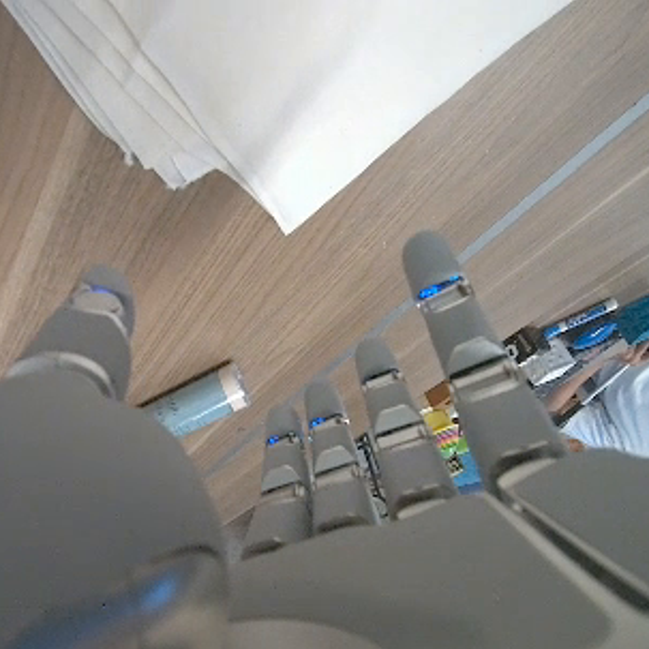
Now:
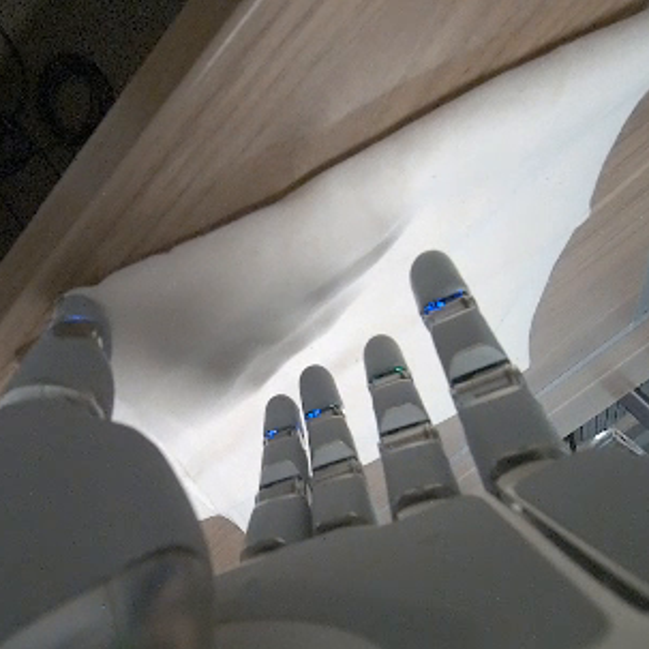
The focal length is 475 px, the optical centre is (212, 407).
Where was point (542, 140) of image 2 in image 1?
out of view
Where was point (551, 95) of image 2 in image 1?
out of view
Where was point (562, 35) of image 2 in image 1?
out of view
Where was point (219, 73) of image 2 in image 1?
out of view
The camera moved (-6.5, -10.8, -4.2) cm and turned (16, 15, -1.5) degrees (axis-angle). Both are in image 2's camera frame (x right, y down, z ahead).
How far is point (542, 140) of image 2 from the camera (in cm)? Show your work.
Match in image 1: out of view, so can't triangulate
Depth by eye ~ 17.6 cm
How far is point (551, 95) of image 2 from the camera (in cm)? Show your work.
Match in image 1: out of view, so can't triangulate
Depth by eye ~ 16.1 cm
